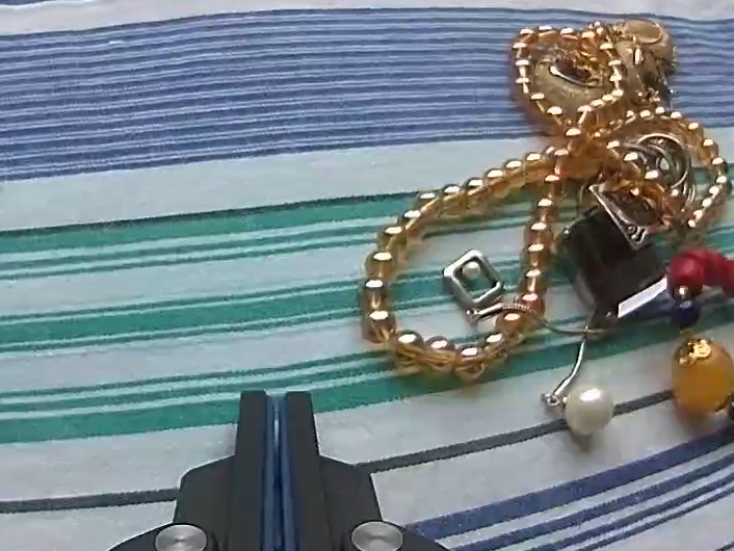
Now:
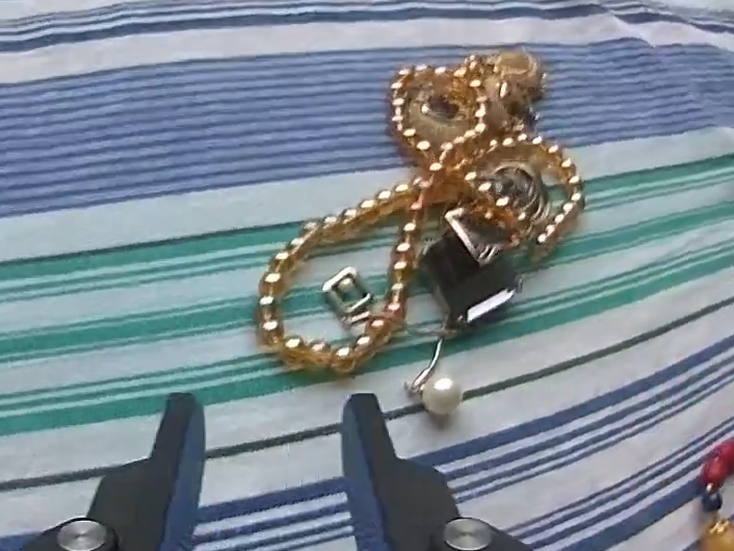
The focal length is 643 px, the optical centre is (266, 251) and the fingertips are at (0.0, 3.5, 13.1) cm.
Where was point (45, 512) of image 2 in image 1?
[73, 539]
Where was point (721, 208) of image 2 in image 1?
out of view
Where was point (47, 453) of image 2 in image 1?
[83, 467]
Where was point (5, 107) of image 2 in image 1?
[61, 55]
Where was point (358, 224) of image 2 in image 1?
[485, 197]
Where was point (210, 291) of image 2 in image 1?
[301, 273]
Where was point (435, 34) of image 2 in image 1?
out of view
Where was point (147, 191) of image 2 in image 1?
[226, 151]
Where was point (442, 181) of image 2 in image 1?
[581, 149]
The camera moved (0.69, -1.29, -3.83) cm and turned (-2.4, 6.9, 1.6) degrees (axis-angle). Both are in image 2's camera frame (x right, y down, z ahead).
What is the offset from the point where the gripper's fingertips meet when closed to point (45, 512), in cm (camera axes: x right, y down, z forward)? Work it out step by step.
Match in image 1: (73, 539)
Lens distortion: too large to triangulate
Depth by eye ~ 15.0 cm
Right of the camera ~ -5.7 cm
Down from the camera ~ 6.8 cm
Offset = (right, down, depth) - fingertips = (-5.7, 6.8, 15.0) - (0.0, 3.5, 13.1) = (-5.7, 3.3, 1.9) cm
Between the fingers? no
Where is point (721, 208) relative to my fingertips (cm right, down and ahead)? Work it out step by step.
Match in image 1: out of view, so can't triangulate
Depth by eye ~ 23.5 cm
Right of the camera ~ 20.4 cm
Down from the camera ~ -1.9 cm
Offset = (right, down, depth) - fingertips = (20.4, -1.9, 23.5) - (0.0, 3.5, 13.1) = (20.4, -5.4, 10.4) cm
Between the fingers? no
